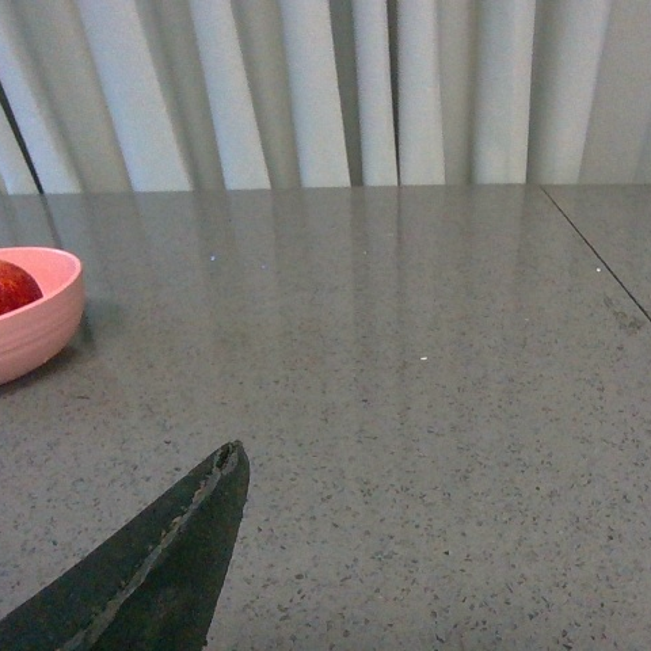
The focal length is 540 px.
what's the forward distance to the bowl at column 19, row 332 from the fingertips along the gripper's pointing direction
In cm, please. 19.2
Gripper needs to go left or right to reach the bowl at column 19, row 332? left
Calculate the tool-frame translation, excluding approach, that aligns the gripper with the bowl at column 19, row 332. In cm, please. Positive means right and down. -23.3, 8.6
